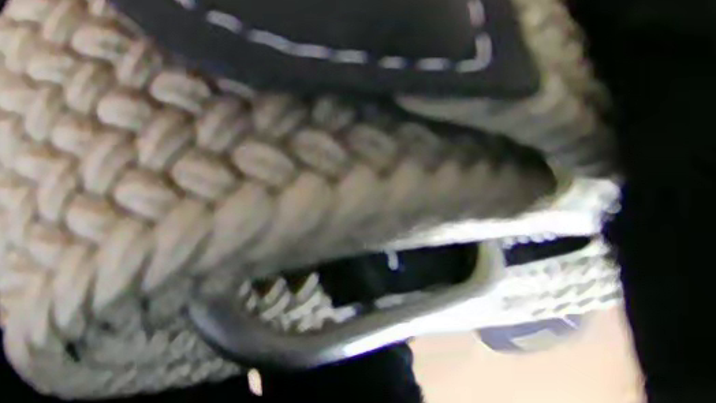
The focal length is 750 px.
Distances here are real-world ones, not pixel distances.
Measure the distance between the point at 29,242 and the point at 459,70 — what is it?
0.147 ft

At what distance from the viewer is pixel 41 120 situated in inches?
2.79

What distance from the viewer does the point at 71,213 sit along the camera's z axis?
0.069 m

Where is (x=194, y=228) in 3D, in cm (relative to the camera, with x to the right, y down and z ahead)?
(-1.5, 0.3, 6.8)

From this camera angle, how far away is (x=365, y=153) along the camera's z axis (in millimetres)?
72

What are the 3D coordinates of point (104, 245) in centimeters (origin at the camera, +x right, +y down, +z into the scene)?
(-2.4, 0.4, 6.8)

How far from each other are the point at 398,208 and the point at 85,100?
3.2cm

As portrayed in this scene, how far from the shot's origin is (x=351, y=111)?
0.072 meters

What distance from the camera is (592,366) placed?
51.0 centimetres

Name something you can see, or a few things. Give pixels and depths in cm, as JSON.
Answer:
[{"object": "rolled belt", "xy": [246, 167], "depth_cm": 6.9}]

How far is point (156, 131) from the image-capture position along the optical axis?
2.69 inches

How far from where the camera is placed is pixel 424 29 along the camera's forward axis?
75 millimetres

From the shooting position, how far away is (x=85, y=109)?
0.230 feet
